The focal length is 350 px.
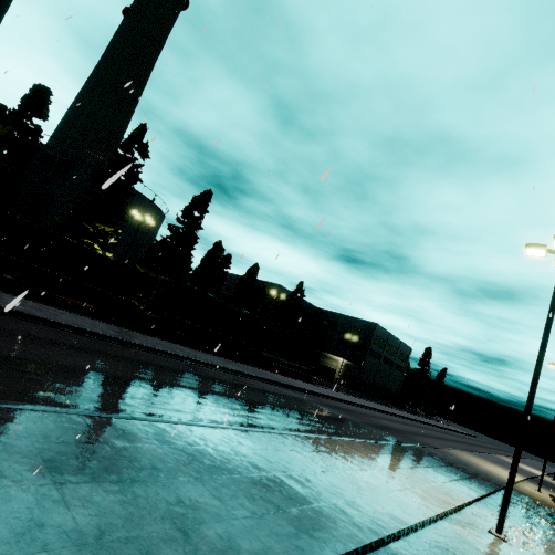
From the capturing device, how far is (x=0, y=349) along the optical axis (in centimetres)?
1048

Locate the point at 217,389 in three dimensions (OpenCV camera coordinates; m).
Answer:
(-3.04, 5.66, 17.73)

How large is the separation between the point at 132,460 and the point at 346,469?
7.57 m

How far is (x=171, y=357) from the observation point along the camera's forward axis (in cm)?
2201

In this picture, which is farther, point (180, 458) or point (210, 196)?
point (210, 196)

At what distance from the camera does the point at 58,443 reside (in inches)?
230

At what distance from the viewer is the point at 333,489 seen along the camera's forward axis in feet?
29.5

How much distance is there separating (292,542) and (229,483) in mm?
1722

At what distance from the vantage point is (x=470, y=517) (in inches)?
485

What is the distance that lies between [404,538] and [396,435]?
22.3m

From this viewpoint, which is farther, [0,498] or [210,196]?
[210,196]

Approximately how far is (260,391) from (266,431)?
1100 centimetres

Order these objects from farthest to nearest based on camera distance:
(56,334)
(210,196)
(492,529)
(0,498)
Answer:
(210,196) → (56,334) → (492,529) → (0,498)

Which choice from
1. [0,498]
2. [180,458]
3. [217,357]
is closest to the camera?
[0,498]

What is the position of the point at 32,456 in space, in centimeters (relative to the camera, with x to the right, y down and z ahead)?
(-365, 266, 522)

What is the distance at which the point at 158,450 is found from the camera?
716 cm

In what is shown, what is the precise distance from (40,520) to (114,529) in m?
0.85

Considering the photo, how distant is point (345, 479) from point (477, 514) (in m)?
6.57

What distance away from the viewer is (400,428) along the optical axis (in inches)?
1406

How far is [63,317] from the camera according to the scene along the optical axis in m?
19.5

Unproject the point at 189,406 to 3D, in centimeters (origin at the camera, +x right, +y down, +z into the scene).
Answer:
(-314, 460, 1255)

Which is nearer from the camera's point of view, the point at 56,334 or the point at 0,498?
the point at 0,498

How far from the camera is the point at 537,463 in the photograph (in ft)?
233
